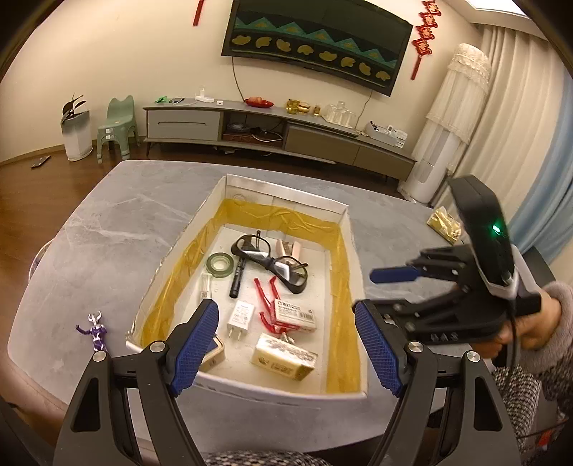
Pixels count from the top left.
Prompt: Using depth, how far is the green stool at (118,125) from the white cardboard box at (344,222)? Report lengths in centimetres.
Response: In the real scene, the green stool at (118,125) and the white cardboard box at (344,222) are separated by 186.6 cm, point to point.

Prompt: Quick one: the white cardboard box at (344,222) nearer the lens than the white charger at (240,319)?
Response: Nope

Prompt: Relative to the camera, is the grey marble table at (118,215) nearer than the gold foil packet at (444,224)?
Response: Yep

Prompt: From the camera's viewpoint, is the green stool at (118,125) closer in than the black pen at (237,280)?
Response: Nope

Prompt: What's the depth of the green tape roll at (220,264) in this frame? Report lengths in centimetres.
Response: The green tape roll at (220,264) appears at a camera distance of 37.0 cm.

